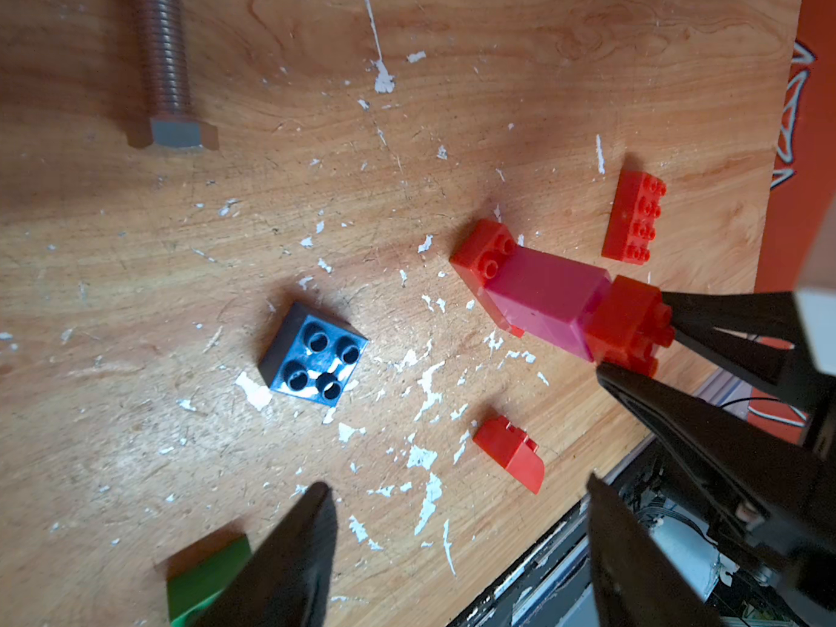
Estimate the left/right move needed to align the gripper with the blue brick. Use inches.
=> Relative to the jaws, the side-to-side position of the blue brick is 2.4 inches to the left.
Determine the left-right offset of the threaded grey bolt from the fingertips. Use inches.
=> Centering the tool tip on the threaded grey bolt calls for a sideways translation of 3.3 inches to the left.
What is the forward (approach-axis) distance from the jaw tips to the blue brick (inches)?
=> Ignoring sideways offset, the blue brick is ahead of the fingertips along the gripper's pointing direction by 2.8 inches.
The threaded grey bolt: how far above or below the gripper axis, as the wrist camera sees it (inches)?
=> In the wrist view, the vertical jog that puts the tool tip in line with the threaded grey bolt is 2.7 inches up.
